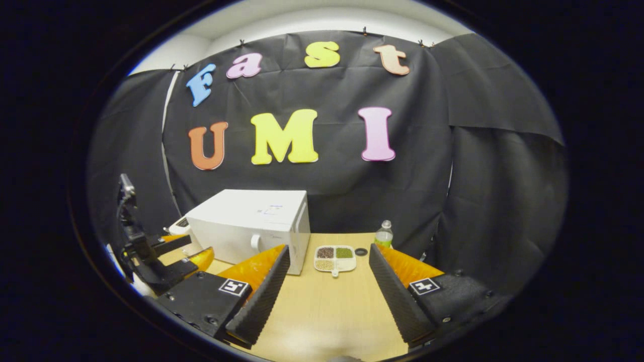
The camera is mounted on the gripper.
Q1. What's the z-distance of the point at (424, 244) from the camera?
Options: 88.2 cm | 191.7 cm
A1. 88.2 cm

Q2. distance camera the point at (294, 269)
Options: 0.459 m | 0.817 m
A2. 0.459 m

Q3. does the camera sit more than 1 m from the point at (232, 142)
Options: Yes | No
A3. No

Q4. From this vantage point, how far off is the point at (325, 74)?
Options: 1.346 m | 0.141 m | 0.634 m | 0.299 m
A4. 0.634 m

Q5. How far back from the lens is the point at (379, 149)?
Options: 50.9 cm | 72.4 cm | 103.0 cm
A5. 72.4 cm

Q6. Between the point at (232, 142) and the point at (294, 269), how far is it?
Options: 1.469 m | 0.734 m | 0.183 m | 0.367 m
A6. 0.734 m

